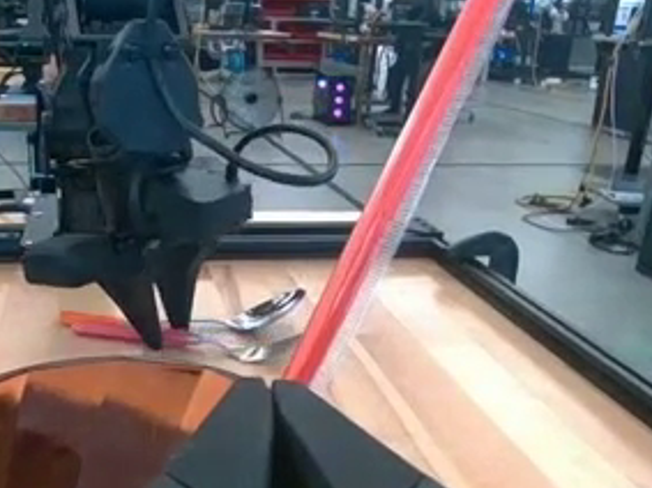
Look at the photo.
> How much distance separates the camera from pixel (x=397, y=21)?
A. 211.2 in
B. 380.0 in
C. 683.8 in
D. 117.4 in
A.
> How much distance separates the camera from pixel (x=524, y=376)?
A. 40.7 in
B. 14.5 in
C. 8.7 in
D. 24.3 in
D.
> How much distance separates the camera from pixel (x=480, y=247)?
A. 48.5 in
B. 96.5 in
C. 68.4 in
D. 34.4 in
D.
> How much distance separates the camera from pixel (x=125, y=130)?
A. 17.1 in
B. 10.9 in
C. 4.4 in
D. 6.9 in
A.
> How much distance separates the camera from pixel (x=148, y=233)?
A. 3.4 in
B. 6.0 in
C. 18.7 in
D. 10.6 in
C.
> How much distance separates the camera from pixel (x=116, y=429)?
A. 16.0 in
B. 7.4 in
B.
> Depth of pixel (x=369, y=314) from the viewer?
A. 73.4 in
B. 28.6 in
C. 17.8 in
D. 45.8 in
B.
